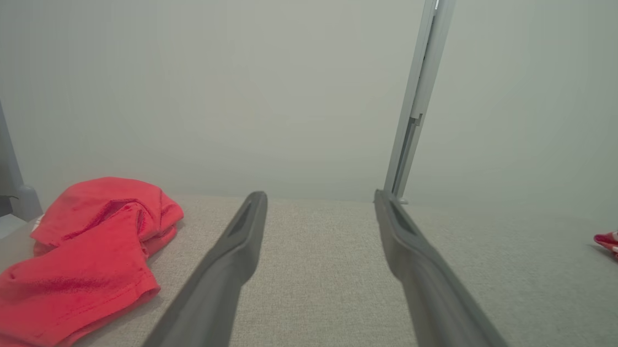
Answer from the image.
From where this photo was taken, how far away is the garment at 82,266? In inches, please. Around 9.0 inches
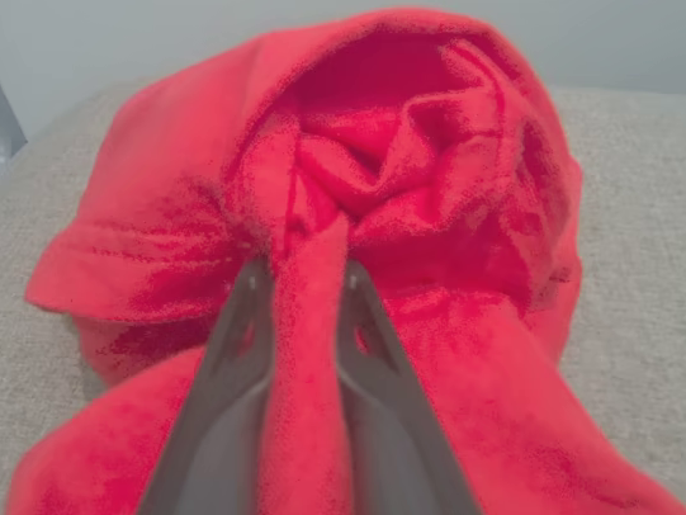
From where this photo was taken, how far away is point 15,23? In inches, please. Around 23.1 inches
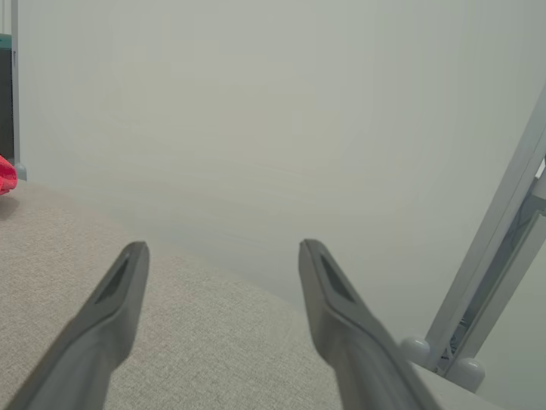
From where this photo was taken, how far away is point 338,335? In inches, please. Around 3.1 inches
